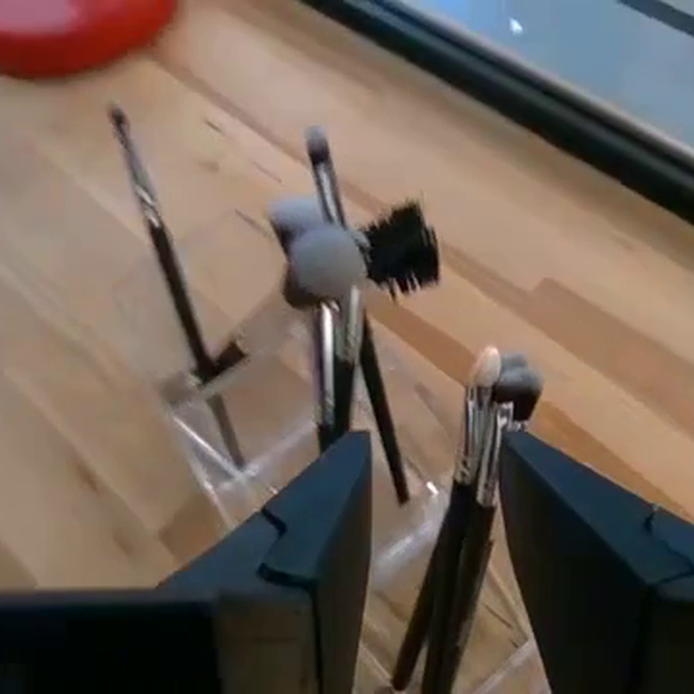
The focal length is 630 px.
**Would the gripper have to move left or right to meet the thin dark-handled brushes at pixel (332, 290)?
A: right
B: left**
B: left

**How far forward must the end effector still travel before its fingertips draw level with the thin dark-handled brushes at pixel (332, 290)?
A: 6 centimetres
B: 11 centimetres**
A: 6 centimetres

